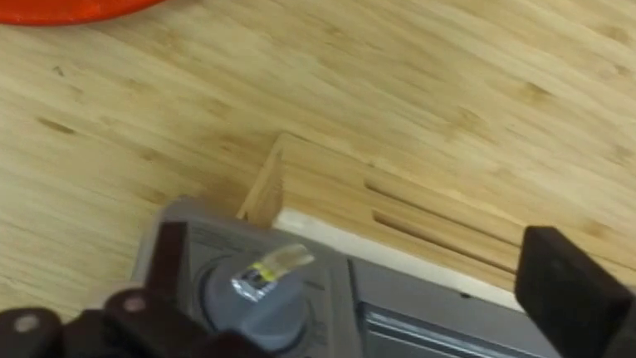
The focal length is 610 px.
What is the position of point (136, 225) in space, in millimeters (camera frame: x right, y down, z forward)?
(-103, 26, 336)

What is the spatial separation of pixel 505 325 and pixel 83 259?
231 millimetres

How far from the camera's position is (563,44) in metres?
0.286

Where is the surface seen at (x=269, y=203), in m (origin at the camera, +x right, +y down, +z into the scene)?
(-0.022, 0.011, 0.269)

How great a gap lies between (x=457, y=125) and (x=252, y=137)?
0.101 metres

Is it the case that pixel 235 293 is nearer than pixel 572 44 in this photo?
Yes

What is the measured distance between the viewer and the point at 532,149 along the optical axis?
31.7 centimetres

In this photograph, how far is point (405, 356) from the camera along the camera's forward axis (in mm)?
232

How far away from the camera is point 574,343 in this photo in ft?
0.469

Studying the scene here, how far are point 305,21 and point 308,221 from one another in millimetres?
91

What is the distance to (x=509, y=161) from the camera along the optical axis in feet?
1.052

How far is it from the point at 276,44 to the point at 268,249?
0.344 ft

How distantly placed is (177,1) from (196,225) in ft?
0.356

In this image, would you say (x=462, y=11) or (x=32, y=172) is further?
(x=32, y=172)

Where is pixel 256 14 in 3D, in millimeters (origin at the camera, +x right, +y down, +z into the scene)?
(-28, -74, 270)

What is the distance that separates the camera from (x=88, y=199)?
0.324 meters

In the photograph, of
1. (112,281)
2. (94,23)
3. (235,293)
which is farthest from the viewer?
(112,281)

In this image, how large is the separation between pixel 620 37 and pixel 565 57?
2.3 cm

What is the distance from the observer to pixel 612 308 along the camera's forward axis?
133 millimetres

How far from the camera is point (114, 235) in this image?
33.9cm

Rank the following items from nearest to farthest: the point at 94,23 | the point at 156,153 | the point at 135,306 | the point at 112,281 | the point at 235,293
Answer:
1. the point at 135,306
2. the point at 235,293
3. the point at 94,23
4. the point at 156,153
5. the point at 112,281

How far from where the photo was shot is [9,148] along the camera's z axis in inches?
11.97

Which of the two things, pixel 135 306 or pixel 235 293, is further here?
pixel 235 293
